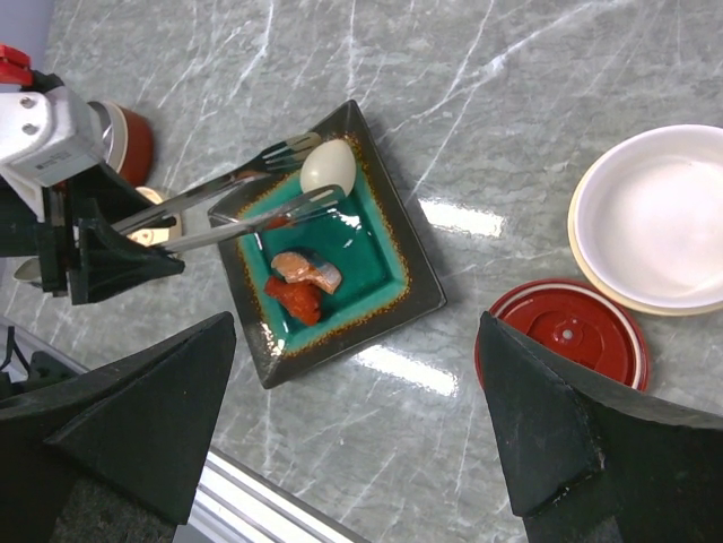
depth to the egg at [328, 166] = 39 centimeters
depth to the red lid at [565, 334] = 33 centimeters
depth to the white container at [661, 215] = 30 centimeters
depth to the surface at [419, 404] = 39 centimeters
